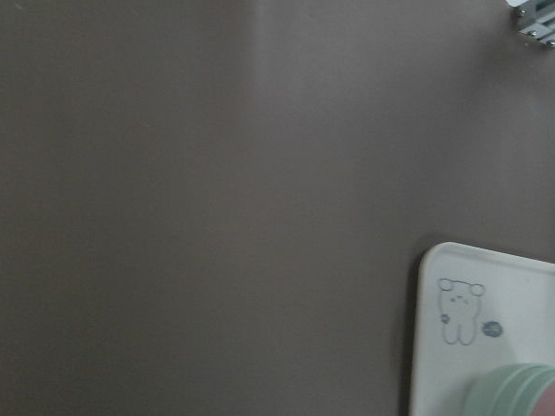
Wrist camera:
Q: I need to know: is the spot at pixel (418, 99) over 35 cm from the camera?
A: yes
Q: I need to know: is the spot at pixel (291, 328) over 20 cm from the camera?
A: yes
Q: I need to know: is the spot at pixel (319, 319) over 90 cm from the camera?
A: no
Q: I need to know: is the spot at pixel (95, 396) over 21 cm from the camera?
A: yes
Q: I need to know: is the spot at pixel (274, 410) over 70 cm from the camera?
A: no
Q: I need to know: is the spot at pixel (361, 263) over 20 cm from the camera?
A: yes
